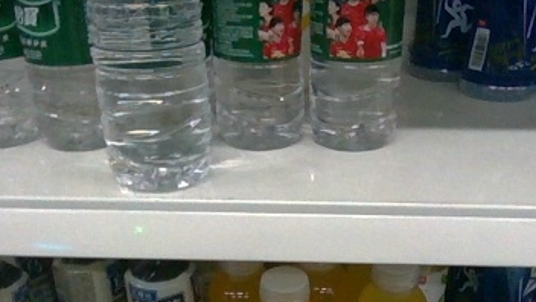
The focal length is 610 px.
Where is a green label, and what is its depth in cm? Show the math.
Pixel: (358, 6)
Opposite edges: (312, 16), (402, 16)
Size in pixels = 402 − 312 = 90 px
Real size ≈ 5.7 cm
Depth = focal length × real size / size in pixels = 610 × 5.7 / 90 = 38.6 cm
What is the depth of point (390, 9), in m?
0.38
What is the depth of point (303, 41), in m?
0.42
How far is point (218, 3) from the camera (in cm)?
38.2
